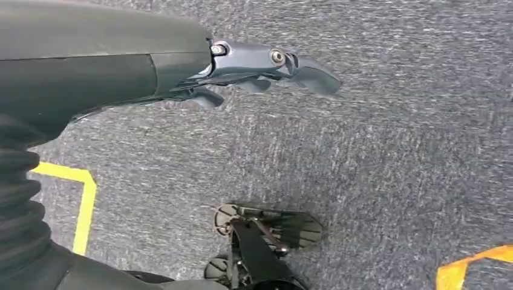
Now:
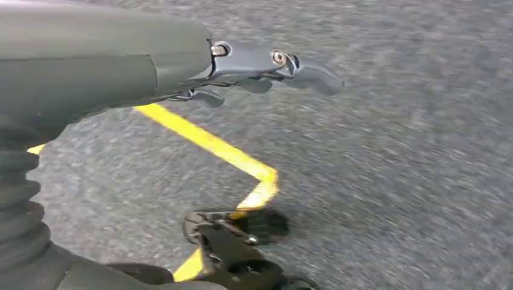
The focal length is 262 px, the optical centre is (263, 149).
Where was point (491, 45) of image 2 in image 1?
out of view
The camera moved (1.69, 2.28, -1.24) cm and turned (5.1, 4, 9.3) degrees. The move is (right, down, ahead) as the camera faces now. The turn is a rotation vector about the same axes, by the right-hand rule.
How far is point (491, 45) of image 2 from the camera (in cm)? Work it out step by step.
Same point in image 1: out of view, so can't triangulate
Depth ≈ 30.7 cm
